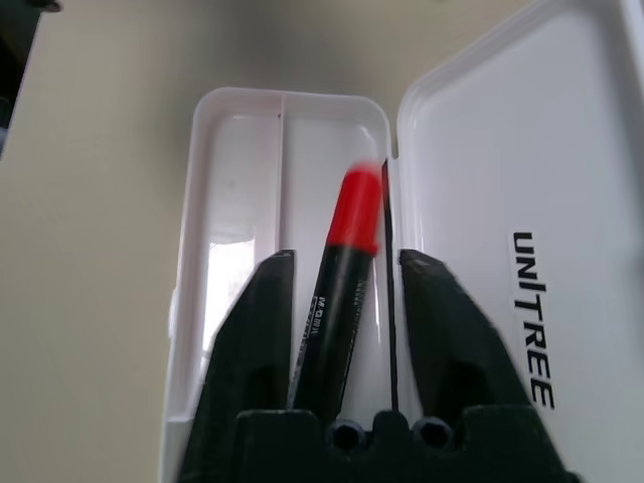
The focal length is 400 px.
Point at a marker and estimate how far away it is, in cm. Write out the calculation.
Location: (352, 249)
Edges: (316, 286), (363, 297)
Size in the image = √((363 - 316)² + (297 - 286)²) = 48 px
Actual size ≈ 1.8 cm
Distance = focal length · actual size / size in the image = 400 · 1.8 / 48 = 15.0 cm
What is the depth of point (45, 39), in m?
0.187
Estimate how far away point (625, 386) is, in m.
0.093
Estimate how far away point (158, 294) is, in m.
0.160
